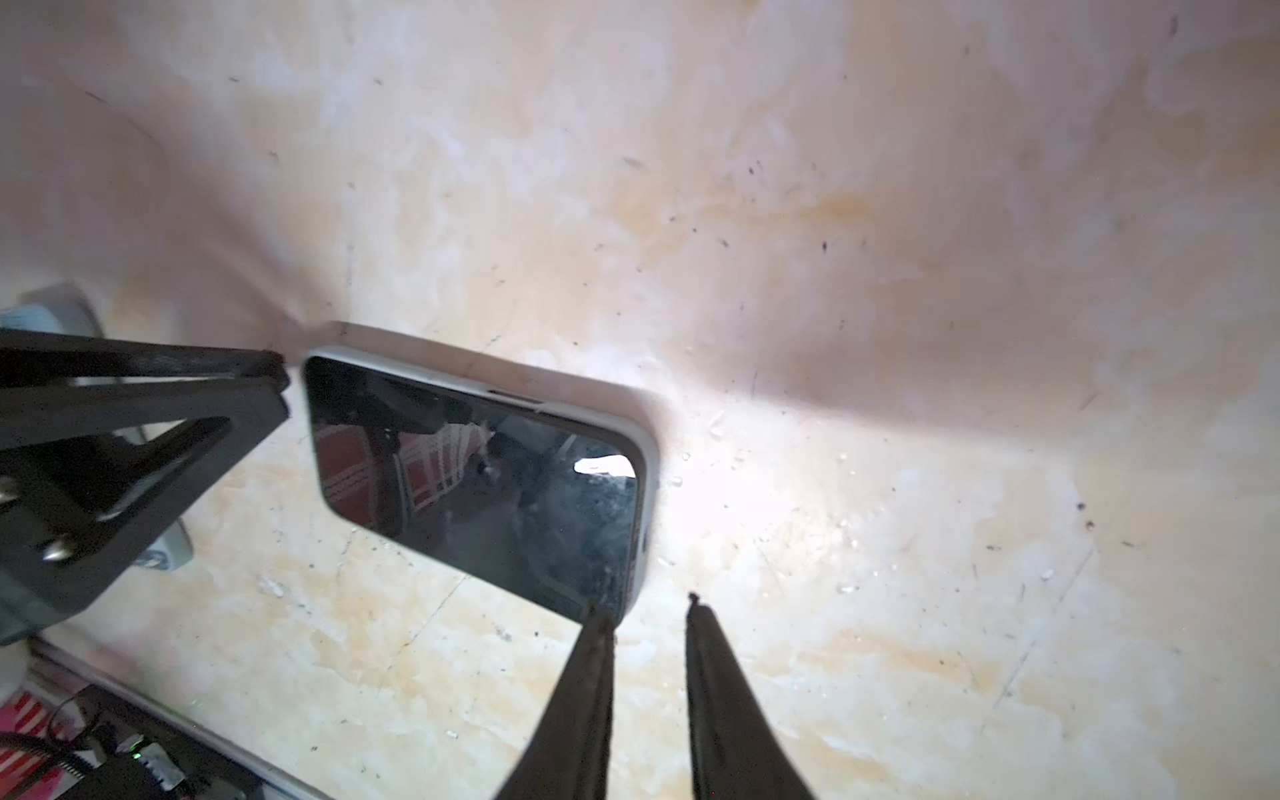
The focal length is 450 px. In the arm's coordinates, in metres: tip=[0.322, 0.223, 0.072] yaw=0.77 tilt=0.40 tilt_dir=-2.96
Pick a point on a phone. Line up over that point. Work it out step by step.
Phone: pixel (509, 485)
Going straight down, the gripper lands at: (703, 504)
Error right in the picture ≈ -0.069 m
Error up in the picture ≈ 0.002 m
Picture right, in the arm's axes = (cos(yaw), sin(yaw)) = (cos(0.77), sin(0.77)) = (0.718, 0.696)
Picture up, in the arm's axes = (-sin(yaw), cos(yaw)) = (-0.696, 0.718)
Move = error right * picture right + error up * picture up = -0.069 * (0.718, 0.696) + 0.002 * (-0.696, 0.718) = (-0.051, -0.047) m
Goal = tip + move = (0.322, 0.223) + (-0.051, -0.047) = (0.271, 0.176) m
Distance to move = sqrt((-0.051)^2 + (-0.047)^2) = 0.069 m
Lined up to begin with (within 0.02 m)? 0.069 >= 0.02, so no
